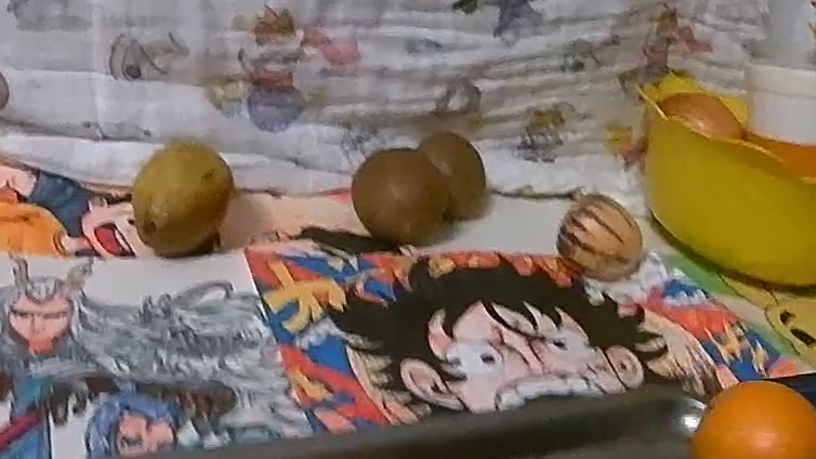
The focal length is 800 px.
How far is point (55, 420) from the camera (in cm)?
28.0
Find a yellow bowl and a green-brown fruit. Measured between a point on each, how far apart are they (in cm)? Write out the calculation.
Yellow bowl: pixel (766, 222), depth ≈ 48.8 cm
Green-brown fruit: pixel (183, 192), depth ≈ 40.3 cm
Gap in the image plane ≈ 35.4 cm
Depth gap = 48.8 - 40.3 = 8.5 cm
Distance = √(gap in the image plane² + depth gap²) = √(35.4² + 8.5²) = 36.4 cm
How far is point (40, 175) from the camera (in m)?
0.44
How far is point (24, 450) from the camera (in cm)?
26.4
